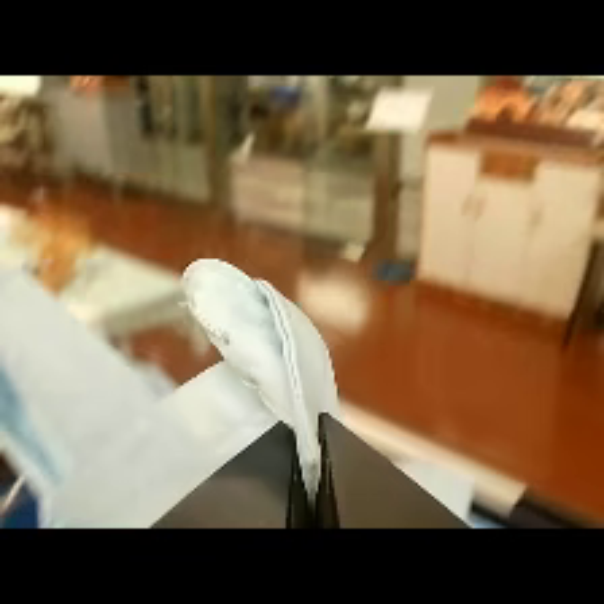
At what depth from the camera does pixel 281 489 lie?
11.9cm

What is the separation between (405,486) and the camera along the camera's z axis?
11.9 centimetres

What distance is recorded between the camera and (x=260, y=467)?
12.4 cm

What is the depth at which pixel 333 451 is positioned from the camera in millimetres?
137

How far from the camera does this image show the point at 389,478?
124 millimetres

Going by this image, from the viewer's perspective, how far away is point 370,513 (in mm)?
106

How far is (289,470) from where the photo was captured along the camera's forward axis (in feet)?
0.42
